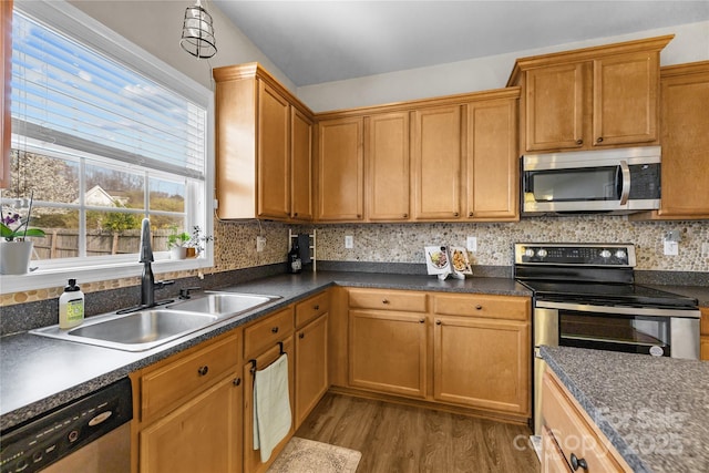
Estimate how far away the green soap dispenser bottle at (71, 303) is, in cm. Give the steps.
Opposite edges: (71, 278), (71, 328)
Real span ≈ 19.4 cm
Apparent span = 328 − 278 = 50 px
Focal length ≈ 310 px
Depth = focal length × real span ÷ apparent span = 310 × 19.4 ÷ 50 = 120.3 cm
